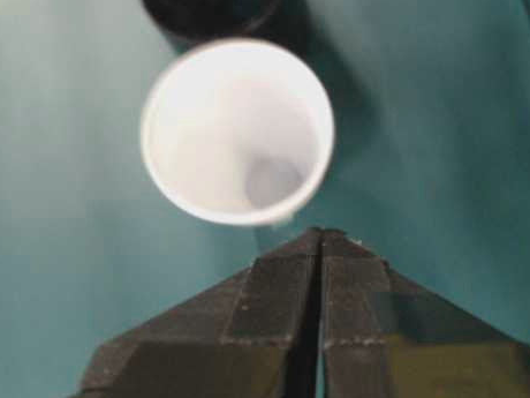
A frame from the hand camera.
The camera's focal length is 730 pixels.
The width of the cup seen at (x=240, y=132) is 8.2 centimeters.
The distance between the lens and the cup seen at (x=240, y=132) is 34.6 centimeters.
